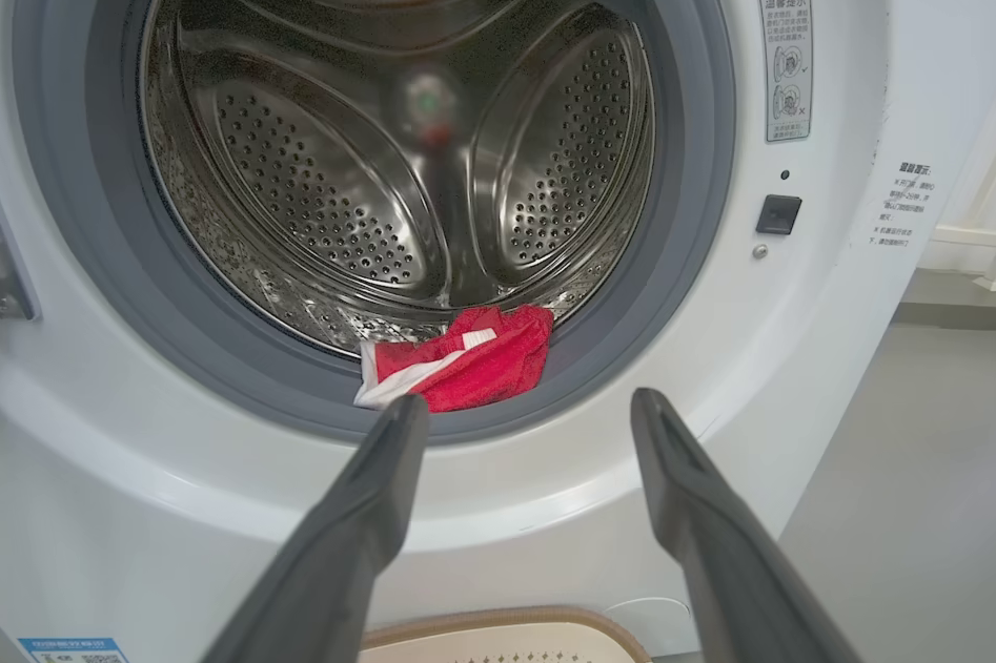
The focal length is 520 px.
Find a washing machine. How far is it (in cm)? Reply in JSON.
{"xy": [239, 156], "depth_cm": 55.0}
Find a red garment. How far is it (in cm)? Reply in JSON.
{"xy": [478, 366], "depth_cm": 33.0}
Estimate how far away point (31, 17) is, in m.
0.185
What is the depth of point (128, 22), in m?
0.232
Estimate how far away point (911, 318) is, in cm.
135.3
